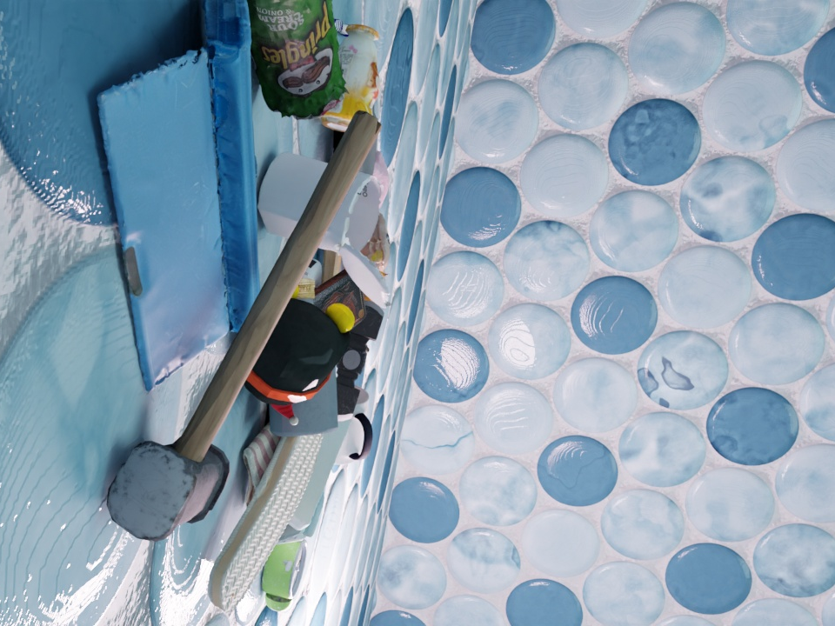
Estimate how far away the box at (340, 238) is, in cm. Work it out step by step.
Edge pixels: (258, 201), (389, 290)
Actual size parallel to the image plane: about 14.2 cm
Size in the image = sqrt((389 - 258)^2 + (290 - 201)^2) = 158 px
Focal length: about 800 px
Distance = focal length * actual size / size in the image = 800 * 14.2 / 158 = 71.9 cm
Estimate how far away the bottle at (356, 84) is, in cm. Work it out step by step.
Edge pixels: (367, 26), (341, 131)
Actual size parallel to the image plane: about 11.7 cm
Size in the image = sqrt((367 - 341)^2 + (131 - 26)^2) = 108 px
Distance = focal length * actual size / size in the image = 800 * 11.7 / 108 = 86.7 cm
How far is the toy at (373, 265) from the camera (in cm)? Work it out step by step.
Edge pixels: (378, 213), (378, 332)
Actual size parallel to the image plane: about 16.6 cm
Size in the image = 332 - 213 = 119 px
Distance = focal length * actual size / size in the image = 800 * 16.6 / 119 = 111.6 cm
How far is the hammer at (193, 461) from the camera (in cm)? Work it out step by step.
Edge pixels: (380, 125), (116, 524)
Actual size parallel to the image plane: about 33.5 cm
Size in the image = sqrt((380 - 116)^2 + (524 - 125)^2) = 478 px
Distance = focal length * actual size / size in the image = 800 * 33.5 / 478 = 56.1 cm
